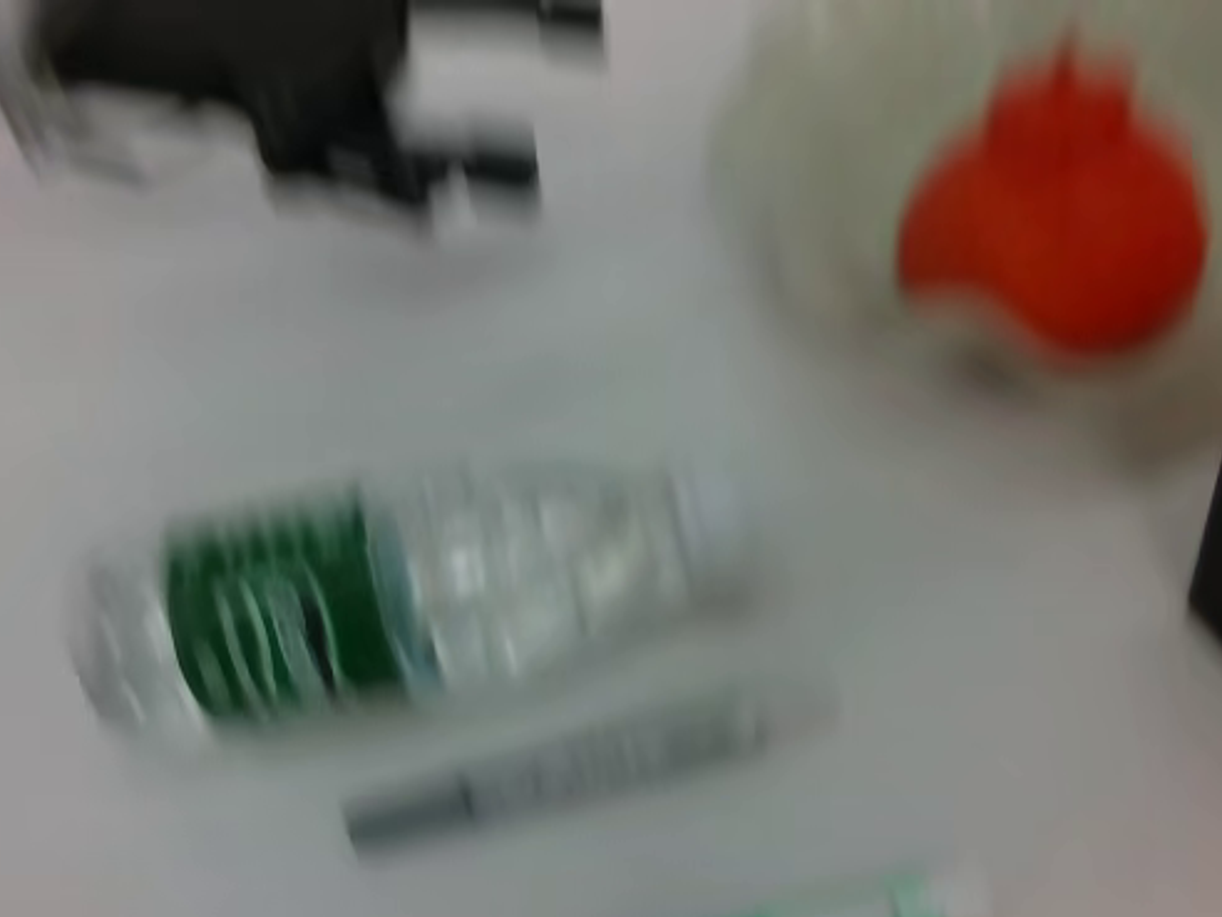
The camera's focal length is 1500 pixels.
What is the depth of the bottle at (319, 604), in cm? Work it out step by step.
Real size ≈ 18.6 cm
Edge pixels: (73, 644), (743, 537)
Apparent size = √((743 − 73)² + (644 − 537)²) = 678 px
Depth = focal length × real size ÷ apparent size = 1500 × 18.6 ÷ 678 = 41.2 cm
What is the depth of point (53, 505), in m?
0.49
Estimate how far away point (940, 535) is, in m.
0.42
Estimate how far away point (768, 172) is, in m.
0.54
